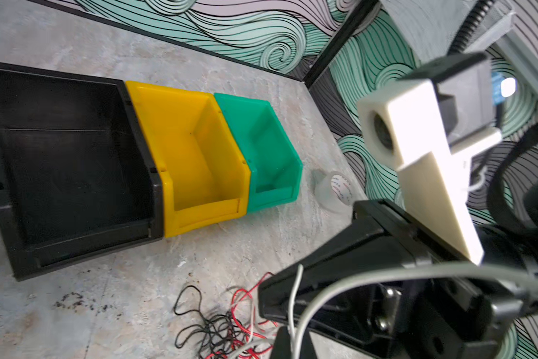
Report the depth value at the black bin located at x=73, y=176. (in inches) 11.3
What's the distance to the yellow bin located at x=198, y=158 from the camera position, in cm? 40.7
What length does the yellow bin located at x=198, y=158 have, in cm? 18.3
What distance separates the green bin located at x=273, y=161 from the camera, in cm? 47.6
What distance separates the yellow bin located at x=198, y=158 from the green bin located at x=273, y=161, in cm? 13.9
